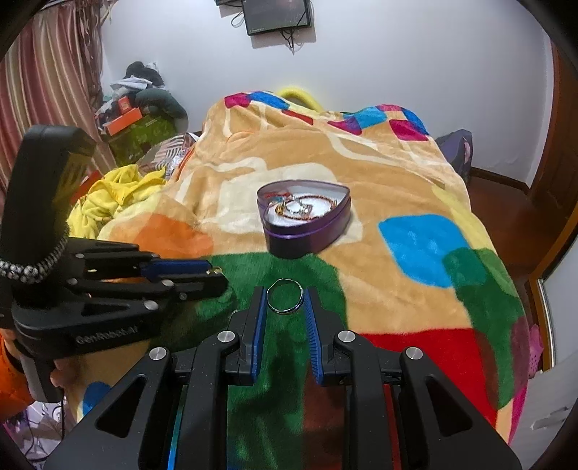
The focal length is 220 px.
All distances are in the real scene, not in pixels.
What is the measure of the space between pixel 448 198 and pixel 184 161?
0.669 metres

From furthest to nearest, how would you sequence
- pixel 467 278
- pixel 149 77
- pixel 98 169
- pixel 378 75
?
pixel 98 169 > pixel 149 77 > pixel 378 75 > pixel 467 278

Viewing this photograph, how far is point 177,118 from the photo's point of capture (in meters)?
1.525

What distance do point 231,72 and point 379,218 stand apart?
156.2cm

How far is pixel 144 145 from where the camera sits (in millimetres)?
1141

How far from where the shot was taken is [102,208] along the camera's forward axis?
0.516 m

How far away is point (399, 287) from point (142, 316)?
0.171 meters

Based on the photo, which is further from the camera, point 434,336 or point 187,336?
point 187,336

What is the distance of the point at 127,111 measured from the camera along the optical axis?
1.110 meters

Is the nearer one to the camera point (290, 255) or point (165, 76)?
point (290, 255)

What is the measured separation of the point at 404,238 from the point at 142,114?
5.852 ft

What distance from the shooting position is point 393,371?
0.060 meters

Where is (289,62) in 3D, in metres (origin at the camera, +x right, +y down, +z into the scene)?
(0.051, -1.122, 1.090)

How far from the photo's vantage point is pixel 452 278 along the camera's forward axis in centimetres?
15.4

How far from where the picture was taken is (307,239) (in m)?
0.189

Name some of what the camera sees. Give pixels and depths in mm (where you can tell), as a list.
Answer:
- silver ring (285,296)
- blanket (397,173): 285 mm

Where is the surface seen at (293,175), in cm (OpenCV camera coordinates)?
(1.8, -9.1, 31.2)

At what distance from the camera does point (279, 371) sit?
128 millimetres
